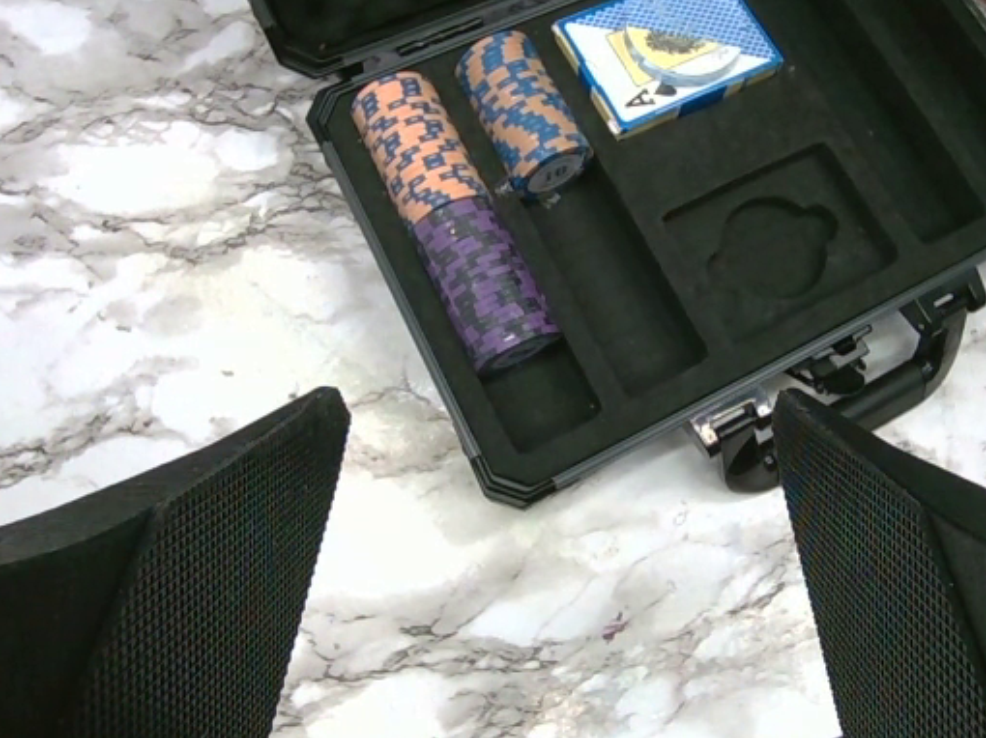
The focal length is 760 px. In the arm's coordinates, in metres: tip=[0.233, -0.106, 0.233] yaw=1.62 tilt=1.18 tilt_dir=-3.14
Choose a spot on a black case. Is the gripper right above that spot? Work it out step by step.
Black case: pixel (729, 248)
Going straight down, the gripper lands at: (533, 477)
Error right in the picture ≈ 0.090 m
Error up in the picture ≈ 0.107 m
Picture right, in the arm's axes = (cos(yaw), sin(yaw)) = (cos(1.62), sin(1.62)) = (-0.049, 0.999)
Picture up, in the arm's axes = (-sin(yaw), cos(yaw)) = (-0.999, -0.049)
Move = error right × picture right + error up × picture up = 0.090 × (-0.049, 0.999) + 0.107 × (-0.999, -0.049) = (-0.111, 0.085) m
New position = tip + move = (0.233, -0.106) + (-0.111, 0.085) = (0.122, -0.021) m
Length of the move = √((-0.111)² + 0.085²) = 0.140 m
Lined up (within 0.02 m)? 0.140 ≥ 0.02, so no
